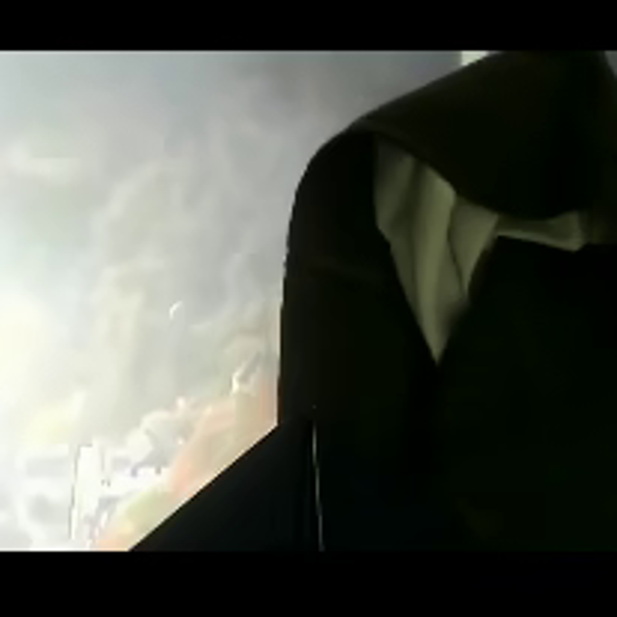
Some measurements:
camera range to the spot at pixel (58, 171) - 26.8cm.
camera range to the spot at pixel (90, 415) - 26.8cm.
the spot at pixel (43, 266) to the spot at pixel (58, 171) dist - 3.7cm.
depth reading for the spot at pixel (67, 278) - 26.8cm.
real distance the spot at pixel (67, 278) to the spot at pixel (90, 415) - 5.3cm.
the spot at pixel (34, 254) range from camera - 26.5cm.
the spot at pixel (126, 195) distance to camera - 27.4cm.
